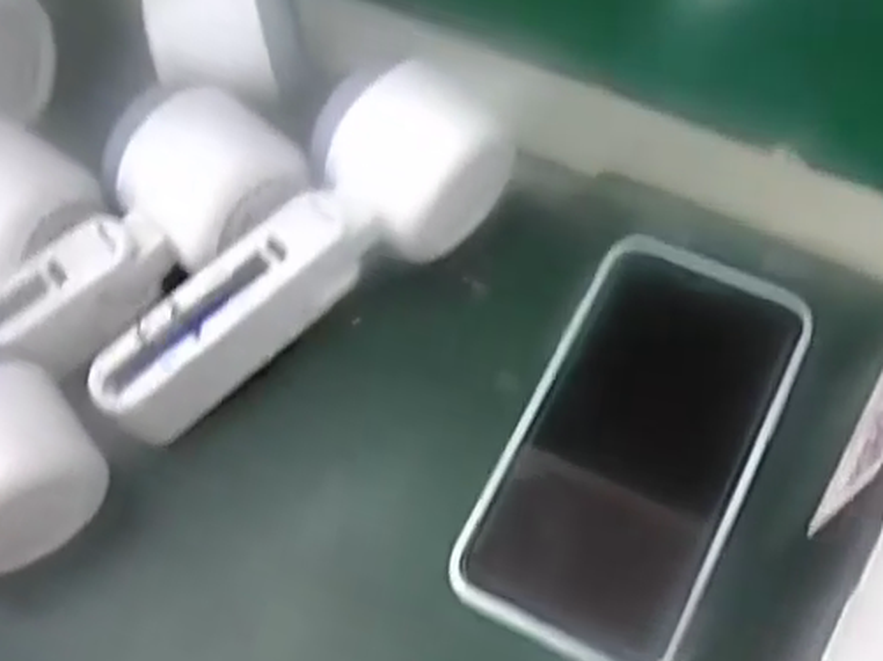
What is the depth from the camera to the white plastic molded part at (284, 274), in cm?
35.3
